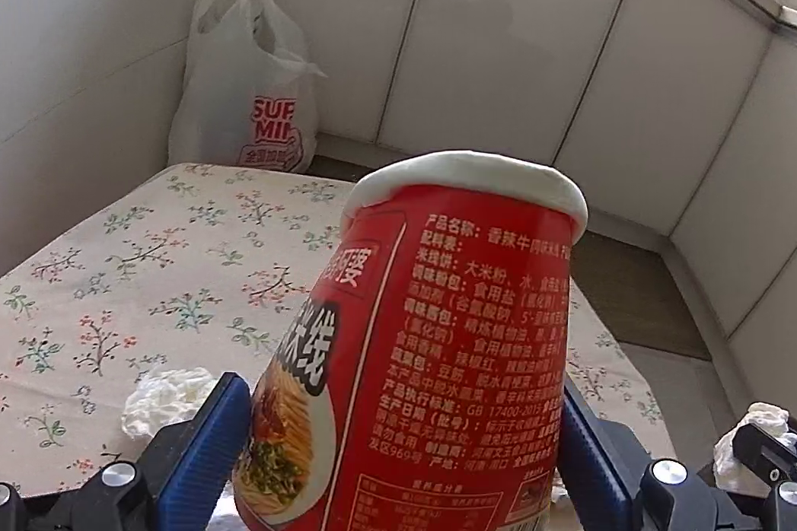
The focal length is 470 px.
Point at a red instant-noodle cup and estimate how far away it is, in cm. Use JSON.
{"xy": [396, 462], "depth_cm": 7.8}
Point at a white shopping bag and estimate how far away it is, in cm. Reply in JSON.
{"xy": [249, 108], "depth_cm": 78.8}
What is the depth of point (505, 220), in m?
0.088
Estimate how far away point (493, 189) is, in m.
0.089
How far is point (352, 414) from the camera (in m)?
0.082
